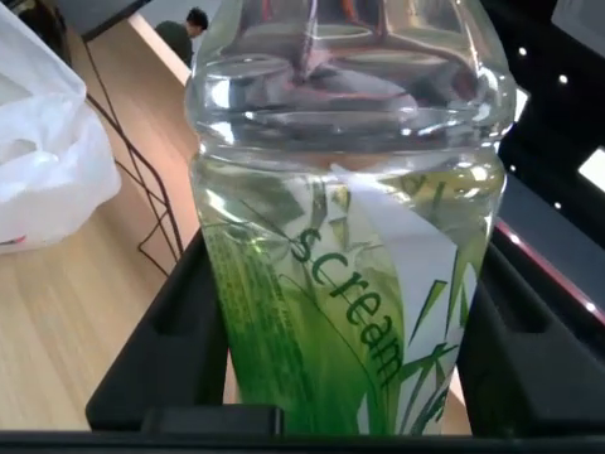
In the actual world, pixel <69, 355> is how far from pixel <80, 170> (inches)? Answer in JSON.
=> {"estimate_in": 4.6}
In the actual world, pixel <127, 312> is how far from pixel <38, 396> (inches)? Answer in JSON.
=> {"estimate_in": 5.3}
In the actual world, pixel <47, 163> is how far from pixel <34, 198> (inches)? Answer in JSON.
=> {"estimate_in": 1.8}
